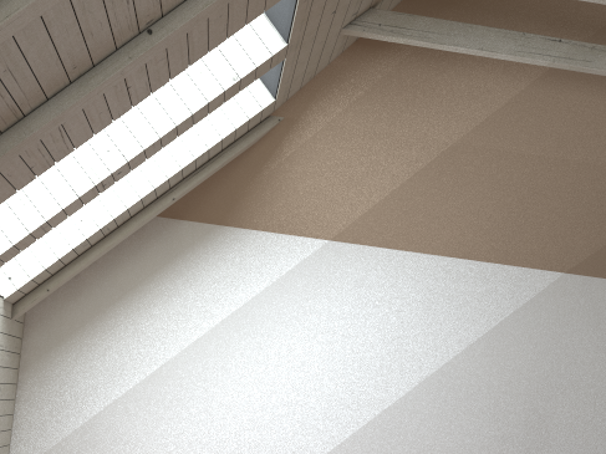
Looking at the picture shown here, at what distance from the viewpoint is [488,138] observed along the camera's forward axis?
4381 mm

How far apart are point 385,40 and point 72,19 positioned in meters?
1.90

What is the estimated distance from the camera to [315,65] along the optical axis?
4098mm

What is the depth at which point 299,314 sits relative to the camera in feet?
14.9

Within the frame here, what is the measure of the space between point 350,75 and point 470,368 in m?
1.29

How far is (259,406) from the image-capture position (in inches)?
176

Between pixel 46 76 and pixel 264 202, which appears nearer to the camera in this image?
pixel 46 76

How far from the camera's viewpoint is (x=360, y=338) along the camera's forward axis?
454 cm

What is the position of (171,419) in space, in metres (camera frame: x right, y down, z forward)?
(-0.54, 0.78, 4.42)

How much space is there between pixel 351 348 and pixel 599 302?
108cm

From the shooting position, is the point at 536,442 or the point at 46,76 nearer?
the point at 46,76

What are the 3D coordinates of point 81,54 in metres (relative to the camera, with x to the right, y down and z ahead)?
(-0.45, -0.35, 2.36)

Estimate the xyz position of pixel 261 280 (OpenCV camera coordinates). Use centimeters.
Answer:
(-17, 22, 454)

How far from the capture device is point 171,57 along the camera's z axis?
2808mm

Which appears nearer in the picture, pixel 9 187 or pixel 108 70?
pixel 108 70

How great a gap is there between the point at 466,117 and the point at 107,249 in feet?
4.80

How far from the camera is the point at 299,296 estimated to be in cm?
455

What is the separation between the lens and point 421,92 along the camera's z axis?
4296mm

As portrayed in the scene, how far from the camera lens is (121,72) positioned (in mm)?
2493

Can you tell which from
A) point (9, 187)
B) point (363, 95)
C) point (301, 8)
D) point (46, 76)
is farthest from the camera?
point (363, 95)

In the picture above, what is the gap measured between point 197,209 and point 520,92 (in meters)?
1.35

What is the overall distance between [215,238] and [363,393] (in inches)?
34.8

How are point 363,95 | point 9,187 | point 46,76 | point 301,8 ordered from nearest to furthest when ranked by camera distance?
point 46,76, point 9,187, point 301,8, point 363,95
